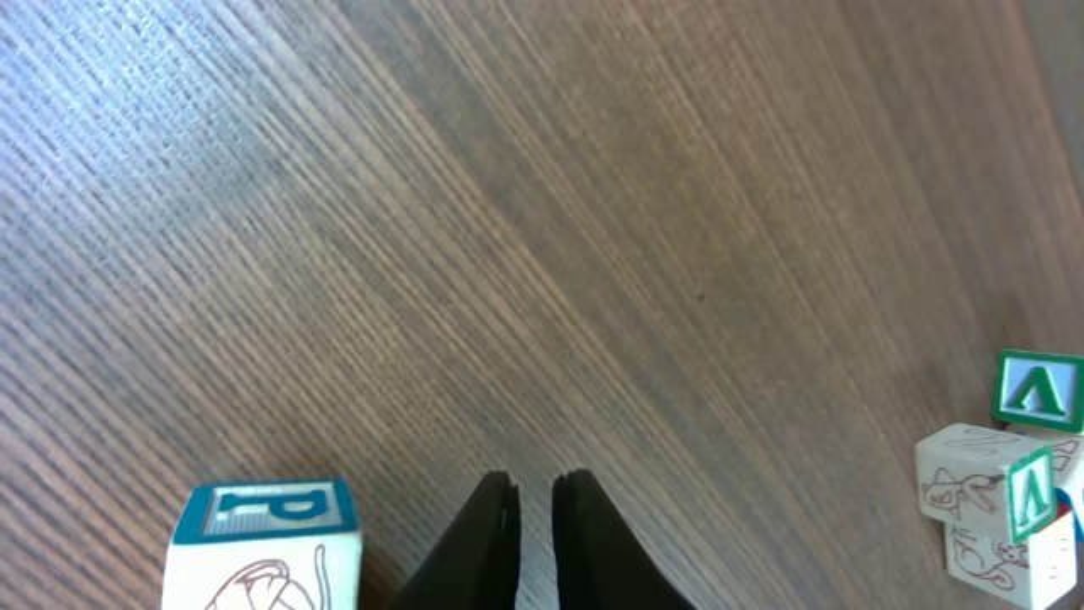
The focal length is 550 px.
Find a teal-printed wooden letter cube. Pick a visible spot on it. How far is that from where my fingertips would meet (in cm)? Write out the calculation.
Where the fingertips would meet: pixel (537, 501), depth: about 9.5 cm
Teal-printed wooden letter cube: pixel (1037, 397), depth: about 21.5 cm
Ahead = object depth - fingertip depth = 21.5 - 9.5 = 12.0 cm
Right of the fingertips: about 19.6 cm
Down from the fingertips: about 0.2 cm
Total distance = sqrt(ahead^2 + right^2 + down^2) = sqrt(12.0^2 + 19.6^2 + 0.2^2) = 23.0 cm
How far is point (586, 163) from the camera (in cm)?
14.4
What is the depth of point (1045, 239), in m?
0.239
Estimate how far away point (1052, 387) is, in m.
0.211
